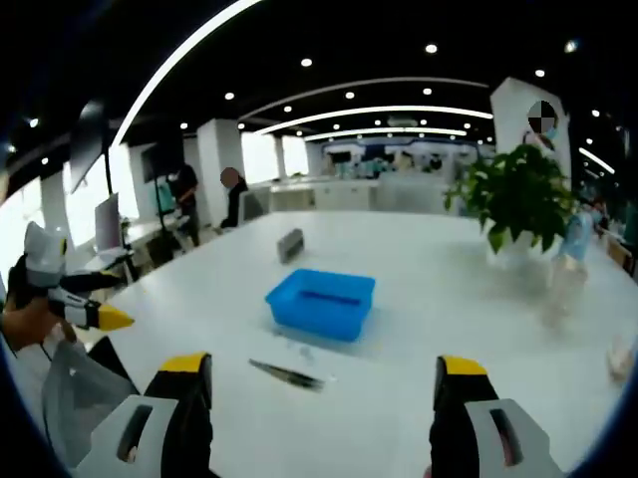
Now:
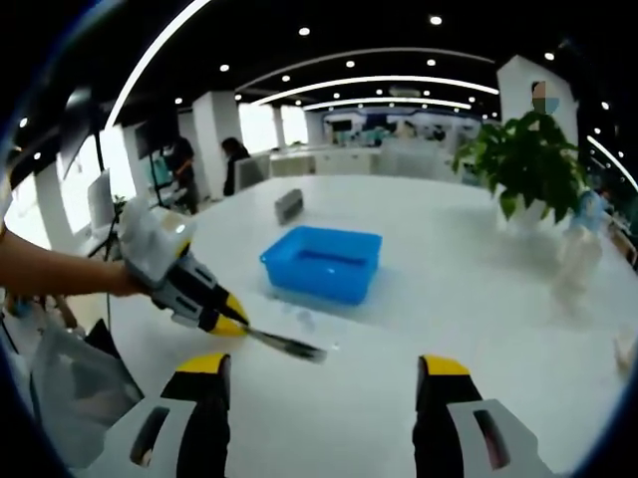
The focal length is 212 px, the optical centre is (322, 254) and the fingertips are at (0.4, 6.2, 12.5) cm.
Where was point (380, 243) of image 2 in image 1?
[373, 285]
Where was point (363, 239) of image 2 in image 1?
[358, 282]
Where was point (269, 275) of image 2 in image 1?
[273, 314]
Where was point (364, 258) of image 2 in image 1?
[359, 299]
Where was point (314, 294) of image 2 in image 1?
[314, 331]
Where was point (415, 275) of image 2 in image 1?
[406, 312]
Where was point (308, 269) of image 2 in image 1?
[308, 309]
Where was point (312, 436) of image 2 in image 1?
[313, 453]
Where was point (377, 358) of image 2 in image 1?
[371, 388]
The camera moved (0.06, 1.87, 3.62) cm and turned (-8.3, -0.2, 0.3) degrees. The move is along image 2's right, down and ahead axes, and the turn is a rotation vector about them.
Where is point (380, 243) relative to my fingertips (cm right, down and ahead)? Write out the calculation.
Match in image 1: (373, 285)
Lens distortion: too large to triangulate
Depth ≈ 32.1 cm
Right of the camera ≈ 9.1 cm
Down from the camera ≈ -1.8 cm
Offset = (right, down, depth) − fingertips = (9.1, -1.8, 32.1) − (0.4, 6.2, 12.5) = (8.7, -8.0, 19.6) cm
Between the fingers? no
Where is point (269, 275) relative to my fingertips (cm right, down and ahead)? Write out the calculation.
Match in image 1: (273, 314)
Lens distortion: small
Corrected for the turn = (273, 314) rotated by (8.3, 0.2, -0.3) degrees = (275, 282)
Parallax in y = 282 − 275 = 7 px, too small to triangulate
Depth ≈ 33.3 cm
Right of the camera = (x − centre x) × depth / focal length = (269 − 322) × 33.3 / 212 = -8.3 cm
Down from the camera = (y − centre y) × depth / focal length = (275 − 254) × 33.3 / 212 = 3.3 cm
Offset = (right, down, depth) − fingertips = (-8.3, 3.3, 33.3) − (0.4, 6.2, 12.5) = (-8.7, -2.9, 20.8) cm
Between the fingers? no
